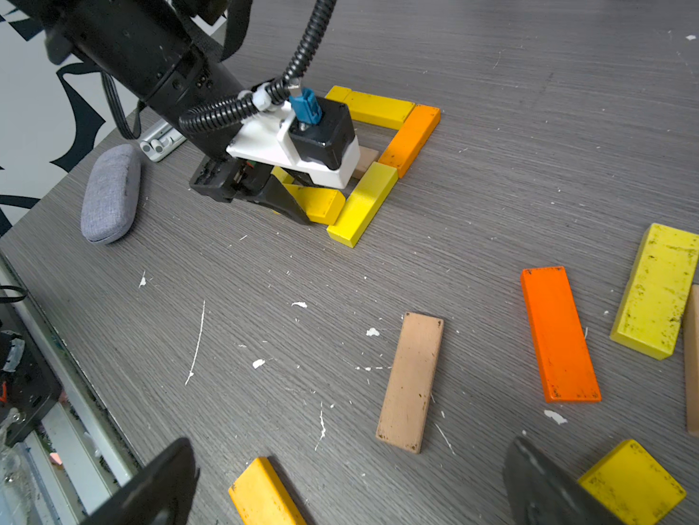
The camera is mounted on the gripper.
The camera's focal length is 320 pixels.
Q1. how much further forward from the fingertips to the orange-yellow block
a: 3.7 cm b: 6.6 cm c: 12.0 cm d: 21.7 cm
A1. b

Q2. Which vertical adjustment, up or down in the camera picture, aims the jaws straight at the orange-yellow block?
a: down b: up
A2. a

Q3. Left/right offset of the orange-yellow block with respect to the end effector?
a: left 6.0 cm b: right 6.0 cm
A3. a

